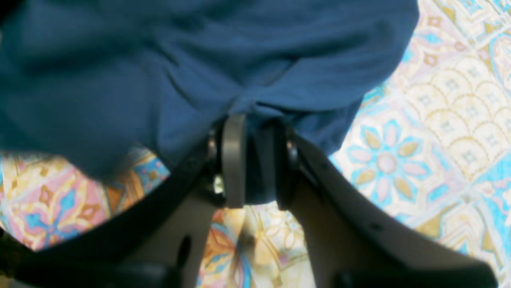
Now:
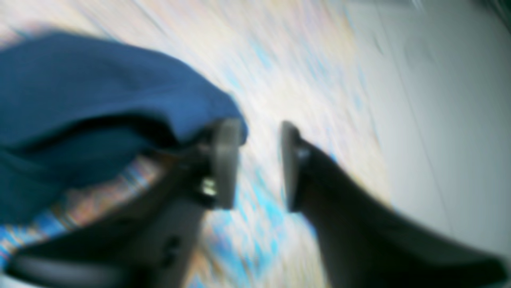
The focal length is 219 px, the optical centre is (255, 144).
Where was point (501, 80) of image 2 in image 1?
out of view
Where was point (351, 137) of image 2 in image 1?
out of view
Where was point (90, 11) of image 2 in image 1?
out of view
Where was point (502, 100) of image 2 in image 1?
out of view
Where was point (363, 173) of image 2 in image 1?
out of view
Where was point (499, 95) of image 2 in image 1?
out of view
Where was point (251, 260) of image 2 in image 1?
out of view
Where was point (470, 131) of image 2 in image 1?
out of view
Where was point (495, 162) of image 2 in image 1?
out of view
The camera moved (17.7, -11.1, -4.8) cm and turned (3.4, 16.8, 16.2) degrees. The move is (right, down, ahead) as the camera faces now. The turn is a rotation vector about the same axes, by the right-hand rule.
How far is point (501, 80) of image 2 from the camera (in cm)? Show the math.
In image 1: out of view, so can't triangulate
Depth ≈ 43.8 cm
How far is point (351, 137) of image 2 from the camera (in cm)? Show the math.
In image 1: out of view, so can't triangulate
Depth ≈ 33.6 cm
